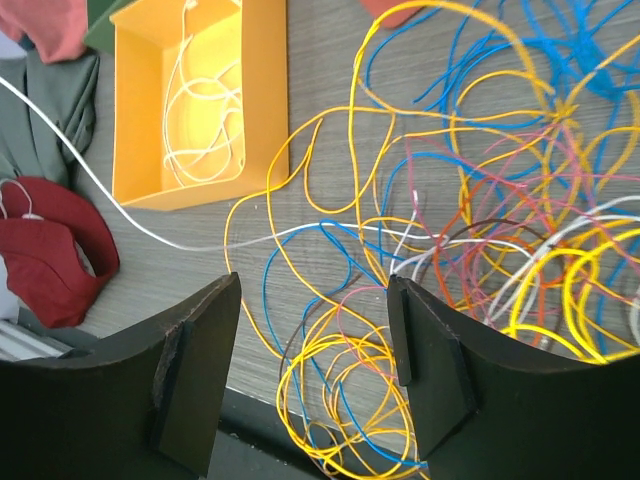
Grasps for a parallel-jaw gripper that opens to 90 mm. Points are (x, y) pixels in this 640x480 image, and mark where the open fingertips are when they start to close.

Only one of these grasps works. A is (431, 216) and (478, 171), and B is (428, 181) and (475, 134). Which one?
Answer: B

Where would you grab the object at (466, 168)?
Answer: [[430, 191], [487, 134]]

